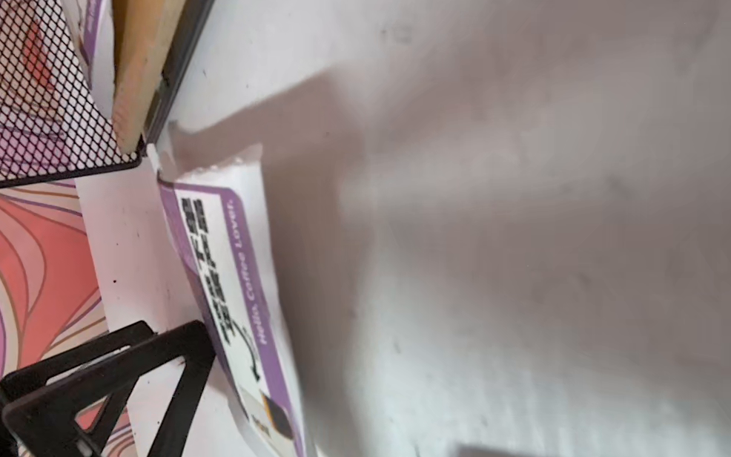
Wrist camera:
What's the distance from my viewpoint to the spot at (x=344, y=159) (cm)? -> 10.9cm
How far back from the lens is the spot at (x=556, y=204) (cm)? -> 7.5cm
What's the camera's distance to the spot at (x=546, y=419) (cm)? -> 8.5cm
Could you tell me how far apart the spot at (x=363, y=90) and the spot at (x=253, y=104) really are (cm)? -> 5.0cm
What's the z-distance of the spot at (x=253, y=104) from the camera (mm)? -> 138mm
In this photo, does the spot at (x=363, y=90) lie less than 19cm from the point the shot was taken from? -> yep
